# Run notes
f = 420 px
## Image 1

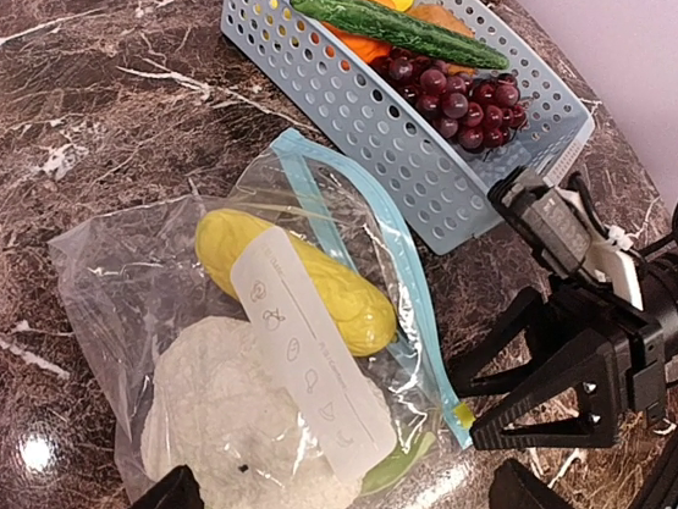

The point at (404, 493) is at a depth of 23 centimeters.
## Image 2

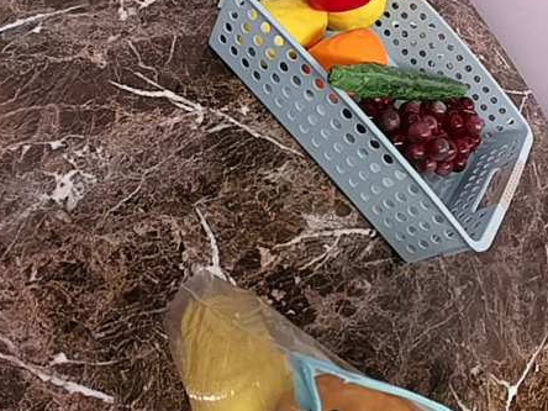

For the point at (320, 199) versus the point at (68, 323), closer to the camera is the point at (68, 323).
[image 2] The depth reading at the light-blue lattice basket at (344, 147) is 32 centimeters.
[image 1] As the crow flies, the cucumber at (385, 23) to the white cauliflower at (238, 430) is 26 centimeters.
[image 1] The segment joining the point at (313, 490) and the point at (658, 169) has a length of 72 centimeters.
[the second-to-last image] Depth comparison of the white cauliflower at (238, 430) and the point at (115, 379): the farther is the point at (115, 379).
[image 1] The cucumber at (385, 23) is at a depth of 26 centimeters.
